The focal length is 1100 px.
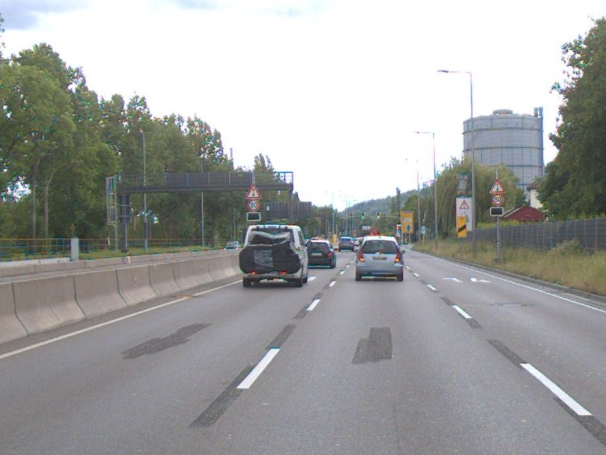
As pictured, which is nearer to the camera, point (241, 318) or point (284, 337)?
point (284, 337)

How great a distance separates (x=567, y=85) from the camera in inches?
2548

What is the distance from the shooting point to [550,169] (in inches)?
3058

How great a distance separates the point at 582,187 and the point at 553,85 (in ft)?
20.3

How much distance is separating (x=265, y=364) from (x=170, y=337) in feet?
13.4

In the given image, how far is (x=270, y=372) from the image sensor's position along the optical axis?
499 inches

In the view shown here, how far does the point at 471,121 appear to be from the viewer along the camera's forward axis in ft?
221

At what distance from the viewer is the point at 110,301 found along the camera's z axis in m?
22.7

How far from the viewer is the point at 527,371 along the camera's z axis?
12.6m

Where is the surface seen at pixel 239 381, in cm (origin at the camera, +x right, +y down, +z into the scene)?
(-67, 157, 1186)

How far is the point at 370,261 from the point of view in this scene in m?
39.2

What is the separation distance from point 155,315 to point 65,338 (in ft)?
16.7

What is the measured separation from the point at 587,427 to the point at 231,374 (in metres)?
4.77

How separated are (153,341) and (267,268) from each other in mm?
15929

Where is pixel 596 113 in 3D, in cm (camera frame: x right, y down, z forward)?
(1660, -615, 6115)

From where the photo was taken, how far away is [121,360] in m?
14.0

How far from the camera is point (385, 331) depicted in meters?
18.5

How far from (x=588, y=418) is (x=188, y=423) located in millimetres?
3378

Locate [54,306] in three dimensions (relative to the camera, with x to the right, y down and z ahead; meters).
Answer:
(-4.15, 1.27, 19.02)
